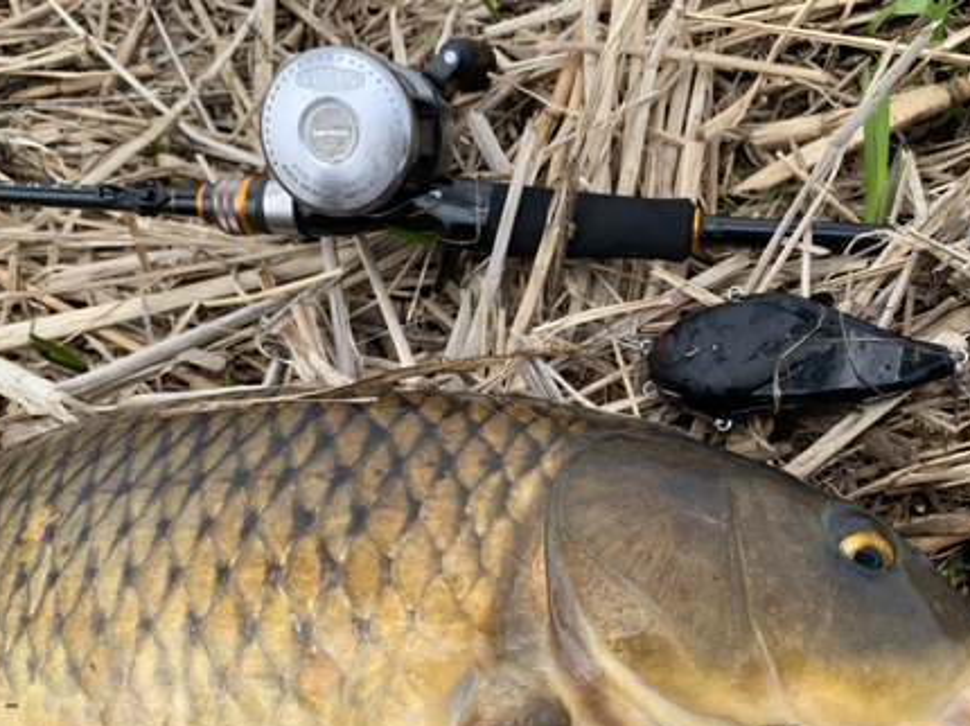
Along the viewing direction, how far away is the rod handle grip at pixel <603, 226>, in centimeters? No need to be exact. Approximately 44 centimeters.
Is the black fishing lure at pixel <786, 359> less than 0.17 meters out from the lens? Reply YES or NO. NO.
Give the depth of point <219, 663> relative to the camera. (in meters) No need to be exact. Approximately 0.35 meters.
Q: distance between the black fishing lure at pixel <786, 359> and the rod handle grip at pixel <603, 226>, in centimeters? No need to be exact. Approximately 9 centimeters.
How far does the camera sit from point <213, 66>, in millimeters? Approximately 517 millimeters.
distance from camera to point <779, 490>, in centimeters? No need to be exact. Approximately 35 centimeters.
